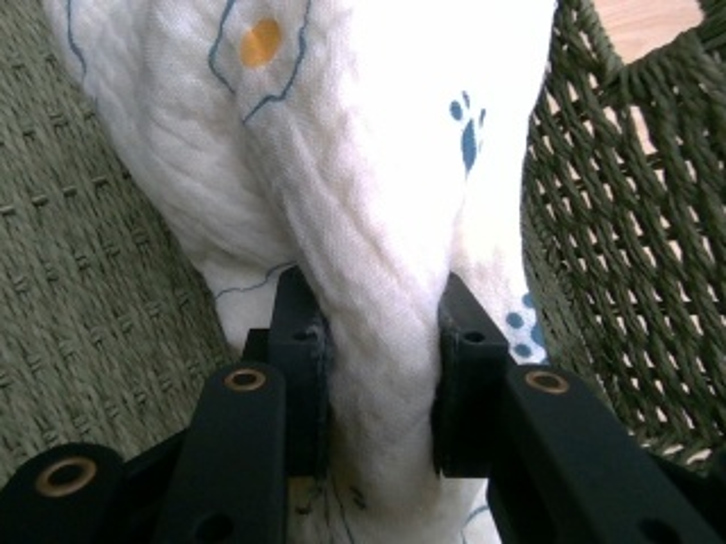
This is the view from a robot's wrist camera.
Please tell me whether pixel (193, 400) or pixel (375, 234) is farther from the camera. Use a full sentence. As for pixel (193, 400) and pixel (375, 234), the farther away is pixel (193, 400).
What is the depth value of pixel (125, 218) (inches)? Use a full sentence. Pixel (125, 218) is at a depth of 6.9 inches.
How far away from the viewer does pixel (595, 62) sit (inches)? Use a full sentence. The camera sees pixel (595, 62) at a depth of 7.2 inches.
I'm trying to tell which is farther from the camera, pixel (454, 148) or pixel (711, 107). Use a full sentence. Ranking pixel (454, 148) and pixel (711, 107) by depth, the farther comes out as pixel (711, 107).
